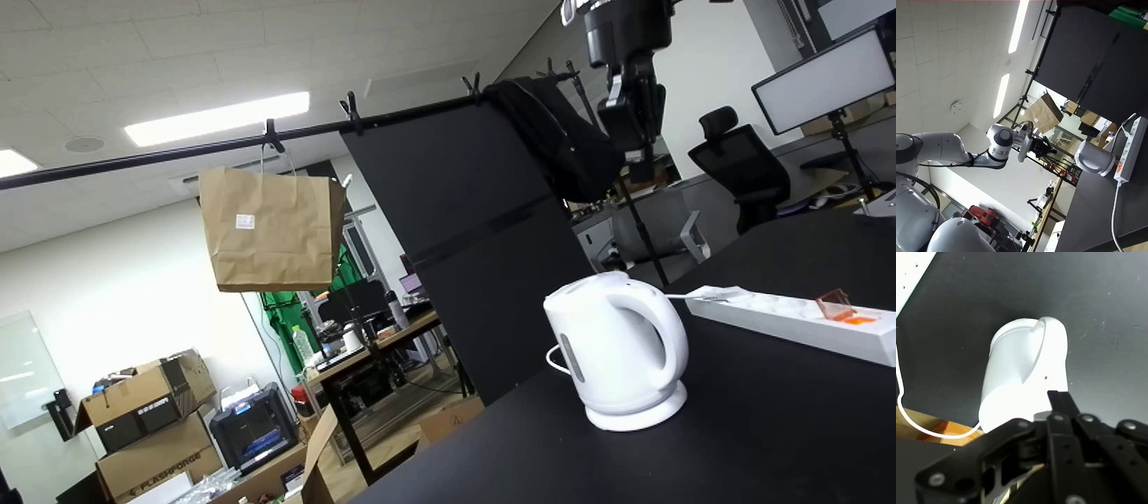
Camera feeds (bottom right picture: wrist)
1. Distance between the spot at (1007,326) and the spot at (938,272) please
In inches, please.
About 5.5 inches apart.
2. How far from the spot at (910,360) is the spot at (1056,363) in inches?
It's about 12.8 inches.
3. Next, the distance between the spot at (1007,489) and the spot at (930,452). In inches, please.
Estimated: 32.6 inches.
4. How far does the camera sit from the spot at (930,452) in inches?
The spot at (930,452) sits about 33.6 inches away.
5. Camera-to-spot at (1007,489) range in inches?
About 4.4 inches from the camera.
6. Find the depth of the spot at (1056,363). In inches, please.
Close to 12.4 inches.
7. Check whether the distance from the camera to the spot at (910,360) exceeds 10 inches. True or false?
true
